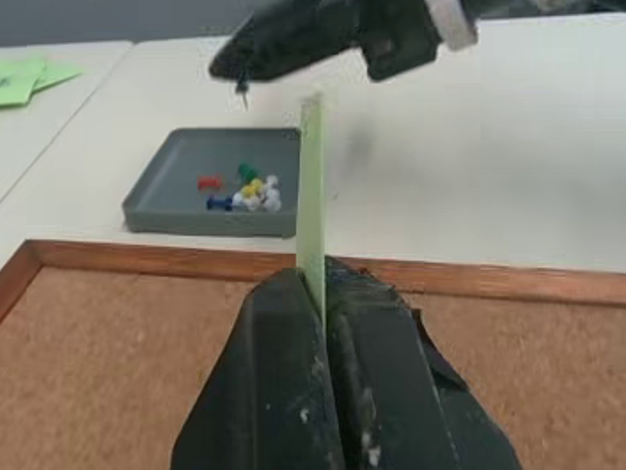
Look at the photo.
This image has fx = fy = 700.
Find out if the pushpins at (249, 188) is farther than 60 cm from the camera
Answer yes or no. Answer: no
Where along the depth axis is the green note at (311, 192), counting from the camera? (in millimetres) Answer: It's roughly 108 mm from the lens.
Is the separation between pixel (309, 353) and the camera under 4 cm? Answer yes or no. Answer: no
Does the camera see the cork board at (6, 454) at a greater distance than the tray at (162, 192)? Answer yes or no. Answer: no
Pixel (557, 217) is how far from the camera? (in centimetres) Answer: That's 32.8 cm.
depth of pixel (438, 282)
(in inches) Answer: I'd say 10.8 in.
